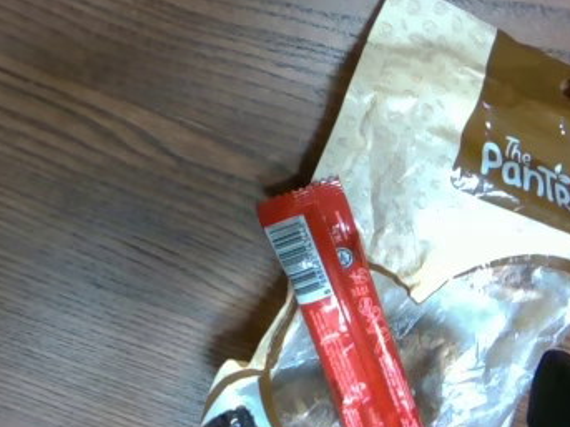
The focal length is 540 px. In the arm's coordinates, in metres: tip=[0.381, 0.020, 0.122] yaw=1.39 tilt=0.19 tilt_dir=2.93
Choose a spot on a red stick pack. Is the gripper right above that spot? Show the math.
Red stick pack: at (308, 221)
Going straight down, the gripper lands at: (231, 192)
Error right in the image ≈ 0.029 m
Error up in the image ≈ -0.006 m
Image right, in the arm's axes = (cos(yaw), sin(yaw)) = (cos(1.39), sin(1.39)) = (0.180, 0.984)
Image up, in the arm's axes = (-sin(yaw), cos(yaw)) = (-0.984, 0.180)
Move = error right · image right + error up · image up = 0.029 · (0.180, 0.984) + (-0.006) · (-0.984, 0.180) = (0.011, 0.027) m
Goal = tip + move = (0.381, 0.020) + (0.011, 0.027) = (0.392, 0.047) m
Distance to move = √(0.011² + 0.027²) = 0.029 m
Lined up (within 0.02 m)? 0.029 ≥ 0.02, so no
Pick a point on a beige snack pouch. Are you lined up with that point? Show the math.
Beige snack pouch: at (529, 180)
Going straight down, the gripper lands at: (231, 192)
Error right in the image ≈ 0.107 m
Error up in the image ≈ 0.011 m
Image right, in the arm's axes = (cos(yaw), sin(yaw)) = (cos(1.39), sin(1.39)) = (0.180, 0.984)
Image up, in the arm's axes = (-sin(yaw), cos(yaw)) = (-0.984, 0.180)
Move = error right · image right + error up · image up = 0.107 · (0.180, 0.984) + 0.011 · (-0.984, 0.180) = (0.008, 0.107) m
Goal = tip + move = (0.381, 0.020) + (0.008, 0.107) = (0.389, 0.127) m
Distance to move = √(0.008² + 0.107²) = 0.107 m
Lined up (within 0.02 m)? 0.107 ≥ 0.02, so no
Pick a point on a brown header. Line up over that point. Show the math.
Brown header: at (552, 137)
Going straight down, the gripper lands at: (231, 192)
Error right in the image ≈ 0.116 m
Error up in the image ≈ 0.026 m
Image right, in the arm's axes = (cos(yaw), sin(yaw)) = (cos(1.39), sin(1.39)) = (0.180, 0.984)
Image up, in the arm's axes = (-sin(yaw), cos(yaw)) = (-0.984, 0.180)
Move = error right · image right + error up · image up = 0.116 · (0.180, 0.984) + 0.026 · (-0.984, 0.180) = (-0.005, 0.119) m
Goal = tip + move = (0.381, 0.020) + (-0.005, 0.119) = (0.376, 0.139) m
Distance to move = √((-0.005)² + 0.119²) = 0.119 m
Lined up already (within 0.02 m)? 0.119 ≥ 0.02, so no
